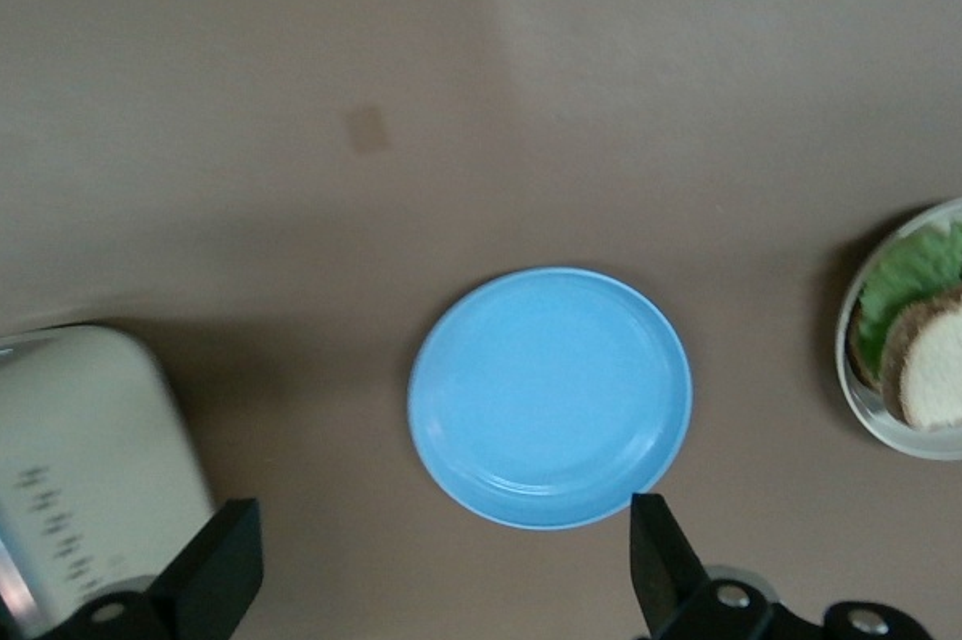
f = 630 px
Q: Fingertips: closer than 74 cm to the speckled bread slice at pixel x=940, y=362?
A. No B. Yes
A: B.
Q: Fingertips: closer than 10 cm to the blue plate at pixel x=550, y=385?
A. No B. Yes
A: A.
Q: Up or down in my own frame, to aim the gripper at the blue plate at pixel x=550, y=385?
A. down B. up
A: A.
